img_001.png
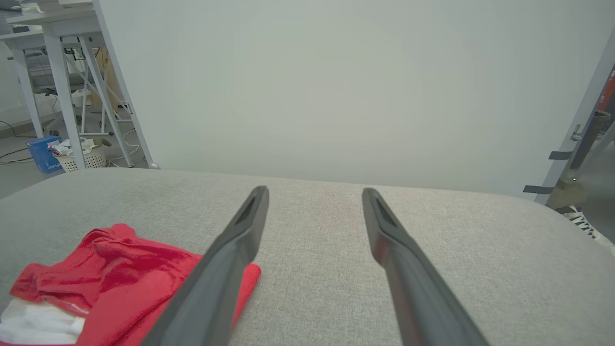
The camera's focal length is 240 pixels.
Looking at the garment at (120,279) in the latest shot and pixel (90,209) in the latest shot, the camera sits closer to the garment at (120,279) in the latest shot.
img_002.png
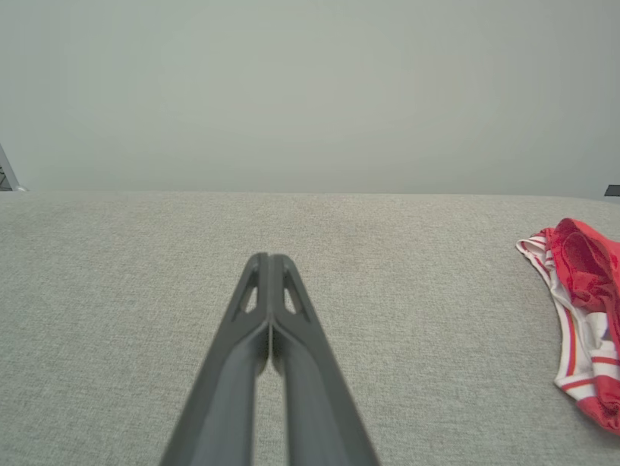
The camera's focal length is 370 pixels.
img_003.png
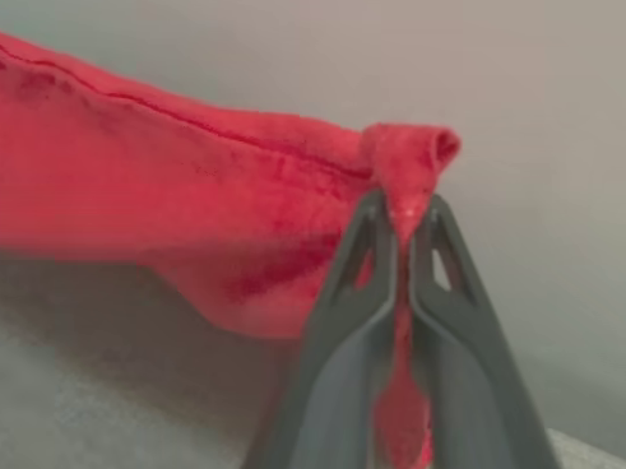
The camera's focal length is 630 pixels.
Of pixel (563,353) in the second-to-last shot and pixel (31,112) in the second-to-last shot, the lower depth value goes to pixel (563,353) in the second-to-last shot.
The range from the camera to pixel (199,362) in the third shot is 324 millimetres.
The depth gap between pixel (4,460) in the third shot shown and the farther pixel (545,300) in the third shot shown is 185 millimetres.
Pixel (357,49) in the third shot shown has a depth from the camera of 412 millimetres.
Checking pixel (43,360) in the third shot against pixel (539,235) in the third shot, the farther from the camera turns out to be pixel (539,235) in the third shot.
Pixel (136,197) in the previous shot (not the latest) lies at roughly 465 millimetres from the camera.
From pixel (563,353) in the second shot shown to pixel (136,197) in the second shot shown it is 457 millimetres.
